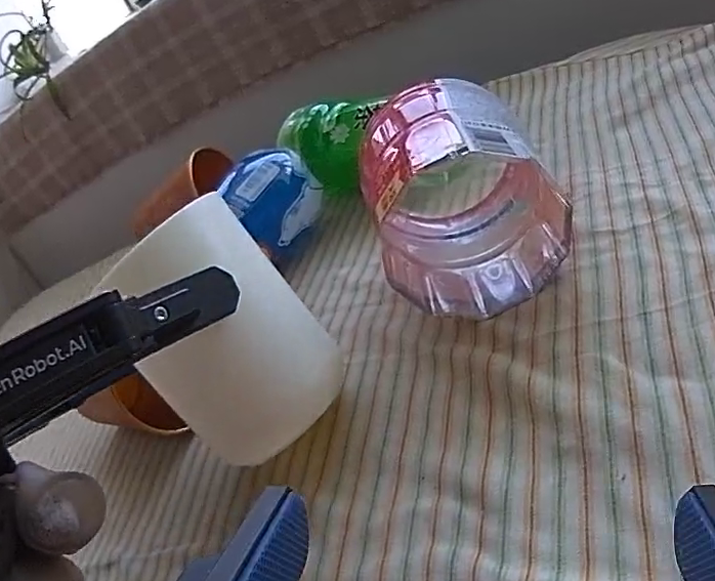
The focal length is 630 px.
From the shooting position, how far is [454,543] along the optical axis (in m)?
0.192

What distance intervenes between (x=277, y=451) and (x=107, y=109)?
0.544m

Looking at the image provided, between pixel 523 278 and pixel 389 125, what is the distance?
90mm

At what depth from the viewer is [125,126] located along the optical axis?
25.96 inches

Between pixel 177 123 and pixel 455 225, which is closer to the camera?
pixel 455 225

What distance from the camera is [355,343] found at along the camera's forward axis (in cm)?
30.1

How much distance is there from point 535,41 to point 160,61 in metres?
0.373

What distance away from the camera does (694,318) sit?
20.7 cm

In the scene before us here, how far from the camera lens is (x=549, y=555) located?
0.170 metres

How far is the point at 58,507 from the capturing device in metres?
0.175

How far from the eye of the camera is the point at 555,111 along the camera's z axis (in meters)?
0.373

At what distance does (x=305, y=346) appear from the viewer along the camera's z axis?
0.797 ft

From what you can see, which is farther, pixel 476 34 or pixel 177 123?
pixel 177 123

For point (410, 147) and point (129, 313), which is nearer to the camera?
point (129, 313)

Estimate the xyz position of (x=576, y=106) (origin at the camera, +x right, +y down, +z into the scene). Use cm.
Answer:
(13.0, -11.6, 36.1)

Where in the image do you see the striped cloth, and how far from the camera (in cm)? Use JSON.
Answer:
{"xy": [710, 366], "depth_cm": 18.8}

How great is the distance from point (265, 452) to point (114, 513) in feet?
0.406

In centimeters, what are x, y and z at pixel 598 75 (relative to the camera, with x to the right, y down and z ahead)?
(15.5, -14.6, 38.2)
